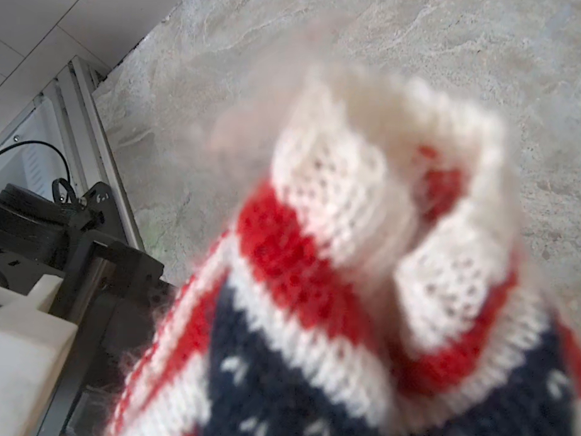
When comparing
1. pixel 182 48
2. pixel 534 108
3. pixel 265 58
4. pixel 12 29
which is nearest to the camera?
pixel 534 108

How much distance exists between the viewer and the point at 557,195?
0.279m

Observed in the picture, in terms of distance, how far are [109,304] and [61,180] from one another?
1.157 feet

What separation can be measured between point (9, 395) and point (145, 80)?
18.49 inches

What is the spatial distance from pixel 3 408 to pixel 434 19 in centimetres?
38.1

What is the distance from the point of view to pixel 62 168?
55.7 cm

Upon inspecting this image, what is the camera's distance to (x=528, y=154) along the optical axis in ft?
0.974

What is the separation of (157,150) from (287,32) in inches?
7.16

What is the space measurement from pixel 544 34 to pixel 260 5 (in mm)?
283

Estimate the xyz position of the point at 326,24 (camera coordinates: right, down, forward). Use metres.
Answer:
(0.035, -0.169, 0.427)

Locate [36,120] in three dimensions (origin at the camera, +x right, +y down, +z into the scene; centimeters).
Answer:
(-34.3, -11.9, 62.0)

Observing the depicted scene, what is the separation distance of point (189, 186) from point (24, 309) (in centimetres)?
31.9

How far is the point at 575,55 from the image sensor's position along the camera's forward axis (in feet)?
0.998

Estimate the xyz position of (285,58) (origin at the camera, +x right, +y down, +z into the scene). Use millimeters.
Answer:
(-4, -142, 438)

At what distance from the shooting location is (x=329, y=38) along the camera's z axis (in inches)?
16.57

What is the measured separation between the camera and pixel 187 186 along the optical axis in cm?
45.0

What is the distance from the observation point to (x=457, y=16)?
360 millimetres

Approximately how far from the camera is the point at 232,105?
45.4cm

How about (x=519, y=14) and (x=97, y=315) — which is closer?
(x=97, y=315)

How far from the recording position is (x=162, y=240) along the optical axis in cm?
44.4

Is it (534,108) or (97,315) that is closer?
(97,315)

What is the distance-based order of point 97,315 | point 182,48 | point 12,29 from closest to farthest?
point 97,315, point 182,48, point 12,29
